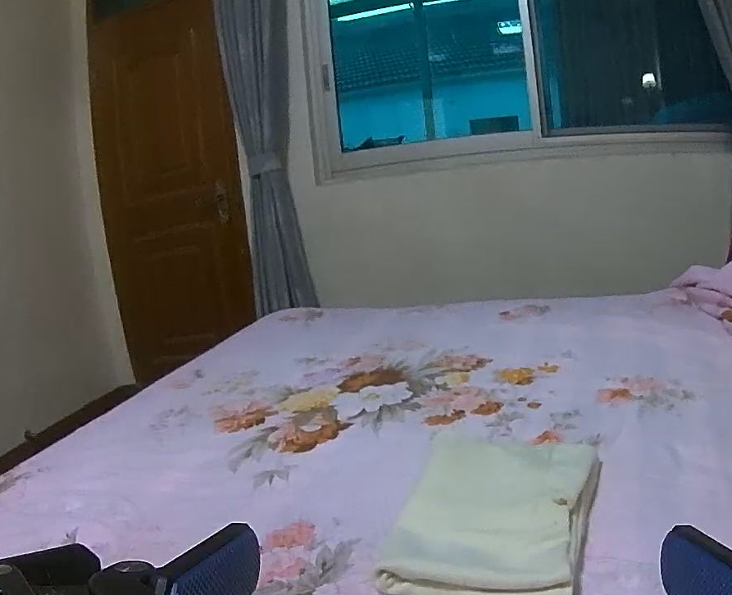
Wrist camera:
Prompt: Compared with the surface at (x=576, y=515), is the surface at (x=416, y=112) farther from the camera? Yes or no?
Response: Yes

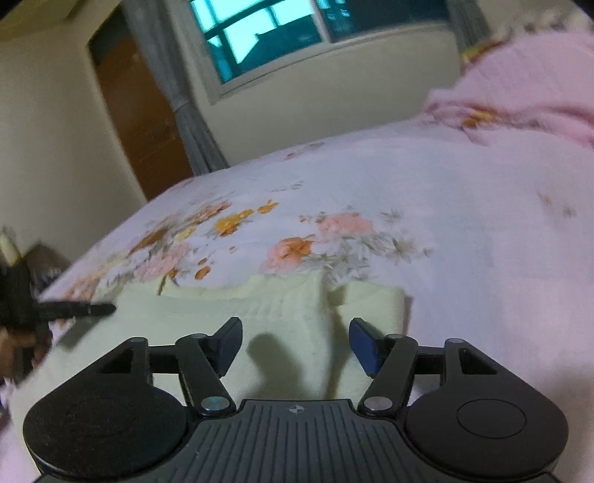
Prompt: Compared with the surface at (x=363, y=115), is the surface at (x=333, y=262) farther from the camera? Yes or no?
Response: No

